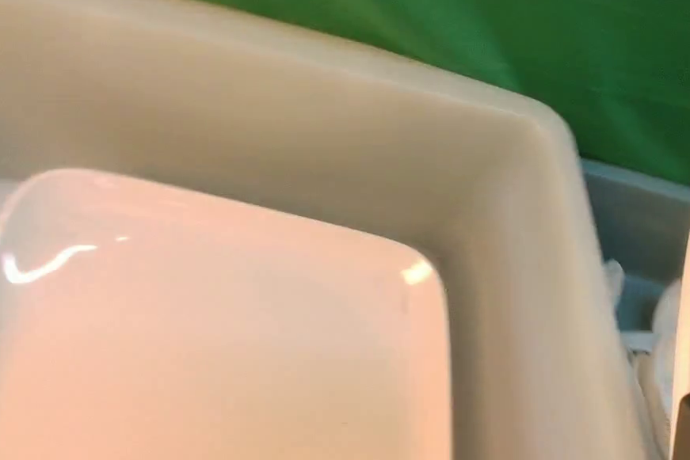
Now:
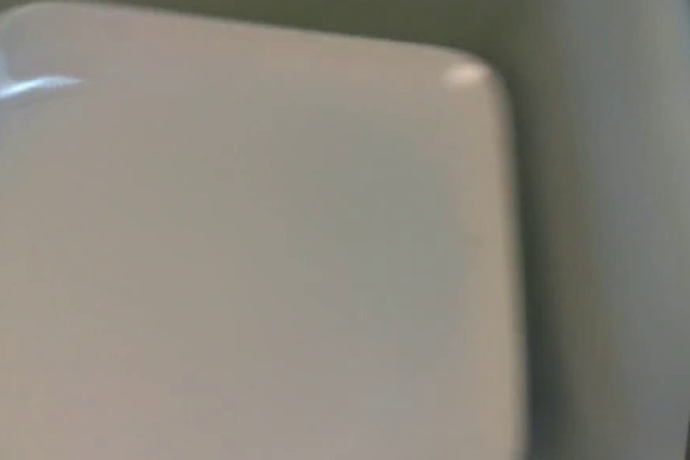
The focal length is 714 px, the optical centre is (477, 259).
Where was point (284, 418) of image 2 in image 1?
out of view
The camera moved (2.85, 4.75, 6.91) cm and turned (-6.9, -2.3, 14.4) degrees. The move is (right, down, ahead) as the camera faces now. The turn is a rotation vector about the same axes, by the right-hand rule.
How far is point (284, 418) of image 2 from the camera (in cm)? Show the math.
Match in image 1: out of view, so can't triangulate
Estimated depth ≈ 28.9 cm
